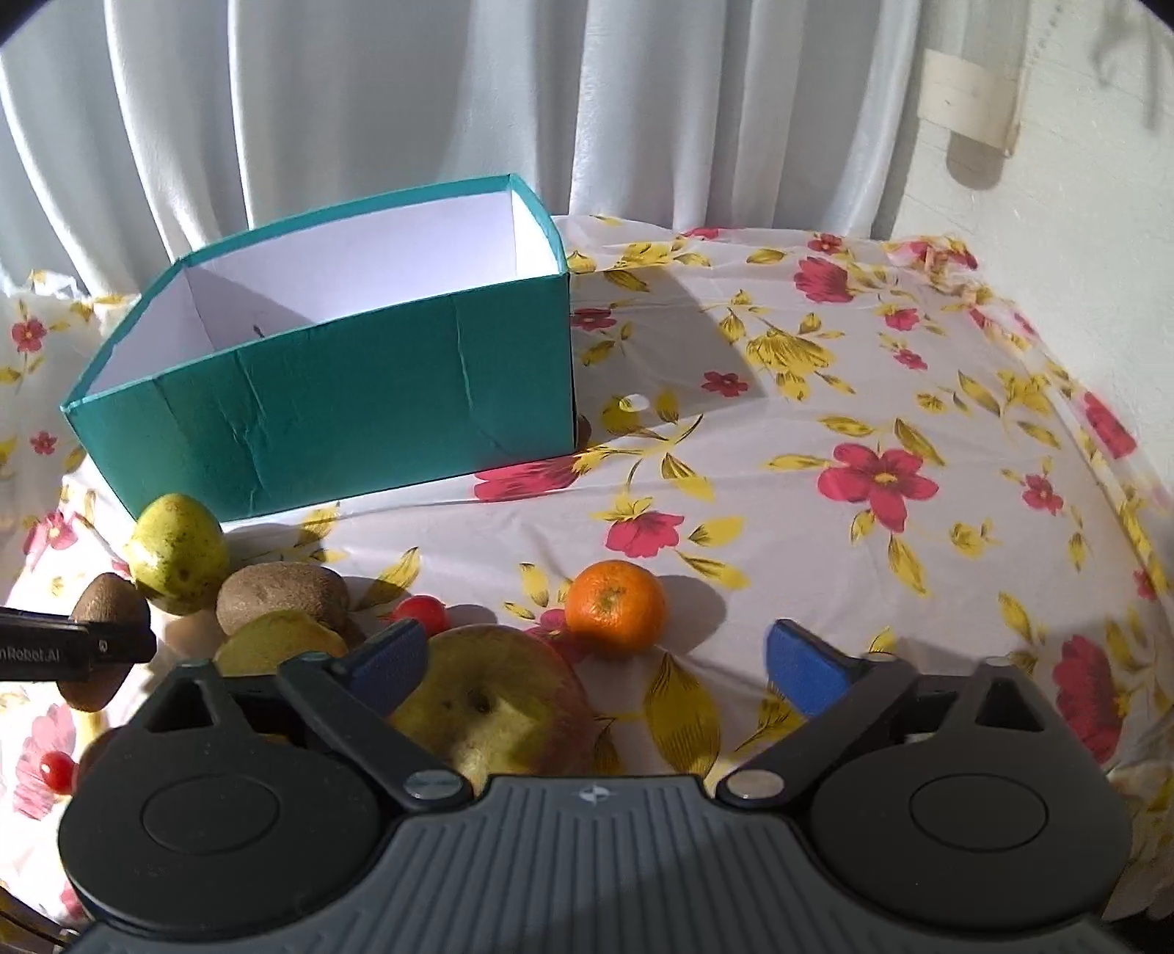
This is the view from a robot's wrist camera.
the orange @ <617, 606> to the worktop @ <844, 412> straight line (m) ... 0.23
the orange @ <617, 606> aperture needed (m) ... 0.04
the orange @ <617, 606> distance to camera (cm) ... 20
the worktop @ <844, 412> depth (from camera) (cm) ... 34
